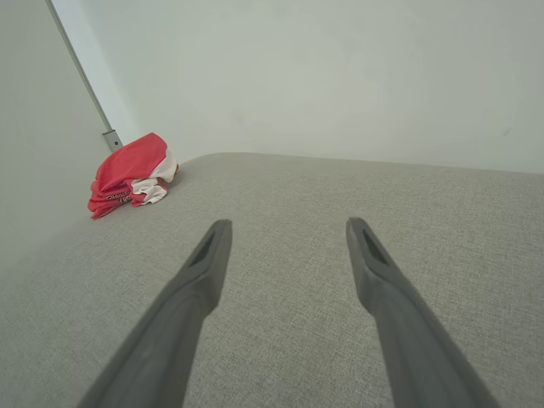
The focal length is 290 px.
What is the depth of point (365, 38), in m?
0.496
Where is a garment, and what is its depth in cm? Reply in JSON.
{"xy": [129, 173], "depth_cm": 43.3}
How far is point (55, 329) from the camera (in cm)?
26.9
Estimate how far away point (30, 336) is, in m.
0.271
